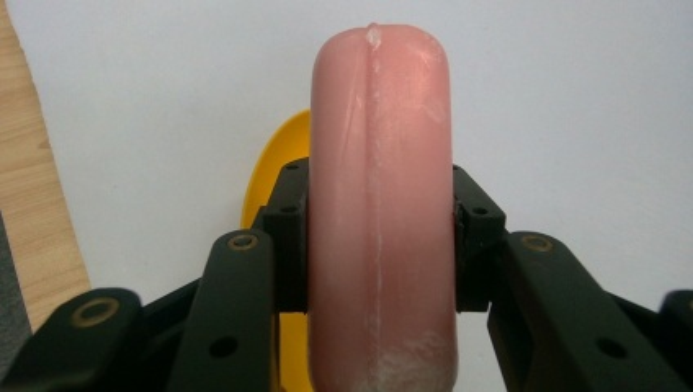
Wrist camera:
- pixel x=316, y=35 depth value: 210 mm
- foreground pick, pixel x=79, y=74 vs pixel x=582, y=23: pixel x=79, y=74
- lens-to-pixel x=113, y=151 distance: 183 mm
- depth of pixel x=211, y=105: 194 mm
